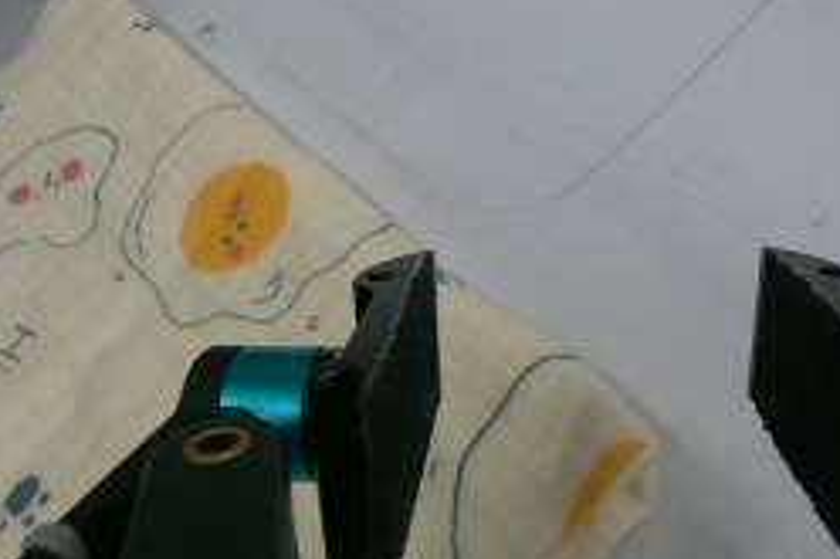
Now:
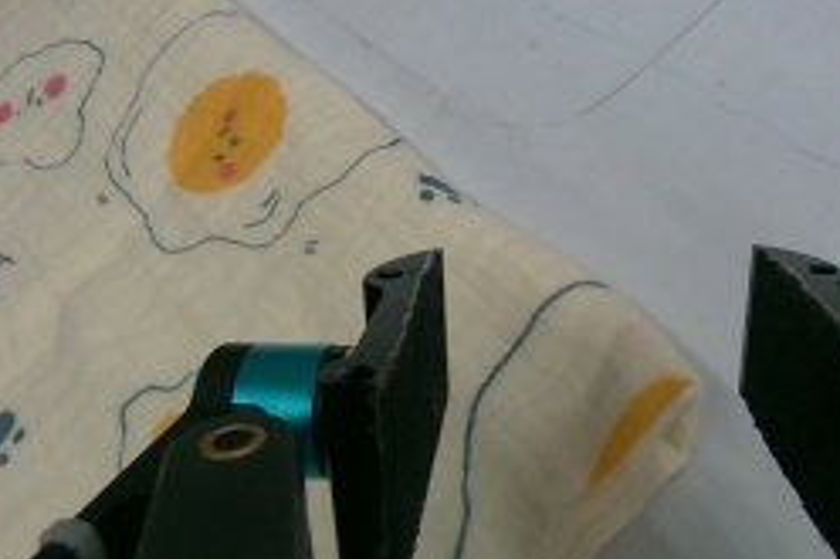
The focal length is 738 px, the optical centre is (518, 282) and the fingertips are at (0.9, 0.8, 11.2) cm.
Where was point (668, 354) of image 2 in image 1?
[630, 419]
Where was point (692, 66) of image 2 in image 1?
[651, 156]
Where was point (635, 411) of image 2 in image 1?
[600, 471]
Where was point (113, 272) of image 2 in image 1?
[130, 345]
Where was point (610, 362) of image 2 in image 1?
[579, 427]
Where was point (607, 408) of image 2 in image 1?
[577, 468]
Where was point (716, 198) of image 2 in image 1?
[674, 274]
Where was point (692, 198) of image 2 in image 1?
[653, 275]
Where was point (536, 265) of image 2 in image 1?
[514, 340]
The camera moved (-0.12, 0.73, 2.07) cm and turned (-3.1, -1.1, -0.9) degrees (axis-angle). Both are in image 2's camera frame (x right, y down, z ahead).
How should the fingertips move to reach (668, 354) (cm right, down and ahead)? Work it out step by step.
Match in image 1: (630, 419)
Lens distortion: small
With the camera's turn undone = (630, 419) rotated by (3.1, 1.1, 0.9) degrees = (642, 380)
Parallax in x = 642 - 668 = -26 px
Pixels from centre = 642 - 518 = 124 px
Depth = (focal length · move right - pixels from centre · move ahead) / parallax = (738 · (-0.12) - 124 · 2.07) / (-26) = (-88.56 - 256.68) / (-26) = -345.24 / (-26) = 13.3 cm
Right of the camera = (x - centre x) · depth / focal length = (668 - 518) · 13.3 / 738 = 2.7 cm
Down from the camera = (y - centre y) · depth / focal length = (354 - 282) · 13.3 / 738 = 1.3 cm
Offset = (right, down, depth) - fingertips = (2.7, 1.3, 13.3) - (0.9, 0.8, 11.2) = (1.8, 0.5, 2.1) cm
If I closed now, would that point be between the fingertips? no
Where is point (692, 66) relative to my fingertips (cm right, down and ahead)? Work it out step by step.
Match in image 1: (651, 156)
Lens distortion: small
With the camera's turn undone = (651, 156) rotated by (3.1, 1.1, 0.9) degrees = (670, 116)
Parallax in y = 116 - 66 = 50 px
Pixels from centre = 116 - 282 = -166 px
Depth = (focal length · move down - pixels from centre · move ahead) / parallax = (738 · 0.73 - (-166) · 2.07) / 50 = (538.74 - (-343.62)) / 50 = 882.36 / 50 = 17.6 cm
Right of the camera = (x - centre x) · depth / focal length = (692 - 518) · 17.6 / 738 = 4.1 cm
Down from the camera = (y - centre y) · depth / focal length = (66 - 282) · 17.6 / 738 = -5.2 cm
Offset = (right, down, depth) - fingertips = (4.1, -5.2, 17.6) - (0.9, 0.8, 11.2) = (3.2, -6.0, 6.4) cm
If I closed now, would that point be between the fingertips? no
